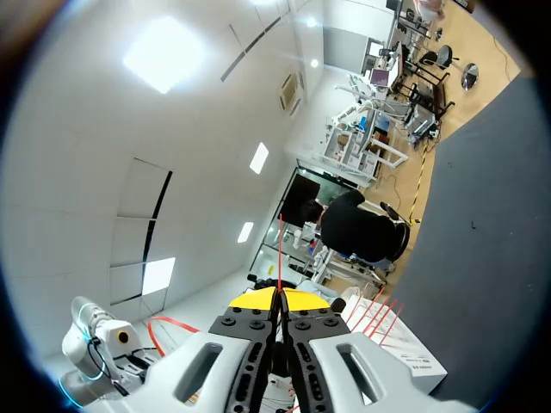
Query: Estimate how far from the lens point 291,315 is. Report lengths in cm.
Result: 7.1 centimeters
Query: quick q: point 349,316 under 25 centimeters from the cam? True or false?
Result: false
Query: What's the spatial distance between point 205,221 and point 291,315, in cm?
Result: 311.4 centimeters
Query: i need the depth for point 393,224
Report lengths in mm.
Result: 1271 millimeters
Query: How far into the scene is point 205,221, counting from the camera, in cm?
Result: 290.8 centimeters
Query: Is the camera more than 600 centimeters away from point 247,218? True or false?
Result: false
